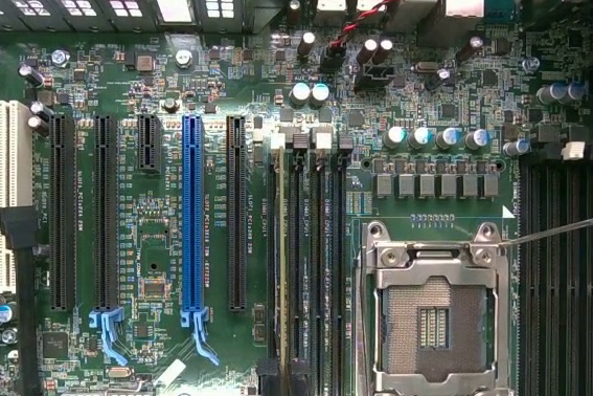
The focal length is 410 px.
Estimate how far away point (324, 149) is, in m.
0.180
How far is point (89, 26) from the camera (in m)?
0.192
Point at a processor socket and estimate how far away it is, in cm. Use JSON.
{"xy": [431, 328], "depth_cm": 19.9}
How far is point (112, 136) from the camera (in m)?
0.194
